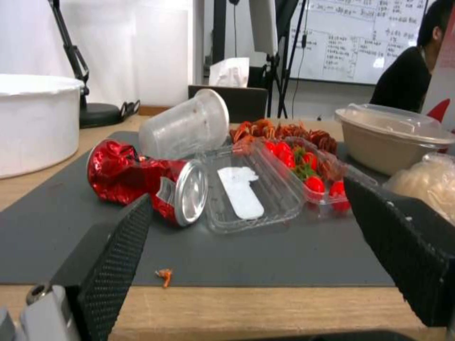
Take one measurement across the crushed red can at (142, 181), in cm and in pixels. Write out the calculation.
True span: about 14.0 cm
Edge pixels: (86, 168), (206, 196)
Span in pixels = sqrt((206 - 86)^2 + (196 - 168)^2) = 123 px
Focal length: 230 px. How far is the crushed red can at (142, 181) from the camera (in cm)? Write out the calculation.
Depth = focal length * true span / span in pixels = 230 * 14.0 / 123 = 26.2 cm
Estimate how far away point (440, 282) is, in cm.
6.6
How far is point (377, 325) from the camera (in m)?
0.161
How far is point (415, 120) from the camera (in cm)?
39.6
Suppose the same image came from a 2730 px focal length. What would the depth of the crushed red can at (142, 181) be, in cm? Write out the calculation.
Depth = focal length * true span / span in pixels = 2730 * 14.0 / 123 = 310.7 cm
